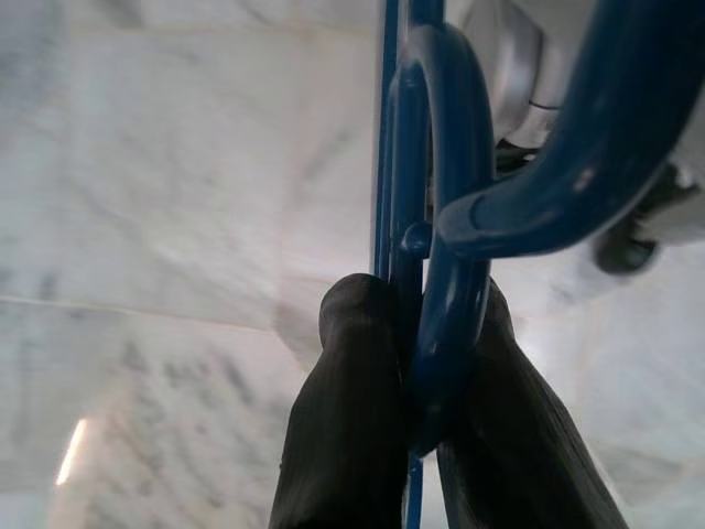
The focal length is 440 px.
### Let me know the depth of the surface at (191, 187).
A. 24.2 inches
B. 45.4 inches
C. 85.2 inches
A

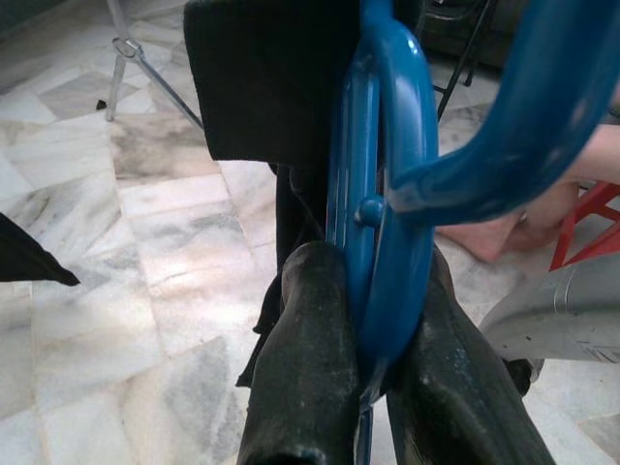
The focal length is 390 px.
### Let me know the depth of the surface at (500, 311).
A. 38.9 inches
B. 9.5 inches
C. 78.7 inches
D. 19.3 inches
D

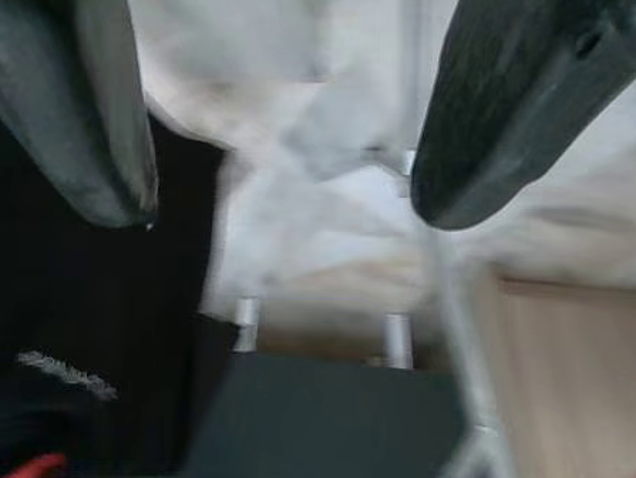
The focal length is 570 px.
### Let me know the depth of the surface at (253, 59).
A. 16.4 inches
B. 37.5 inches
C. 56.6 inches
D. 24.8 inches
B

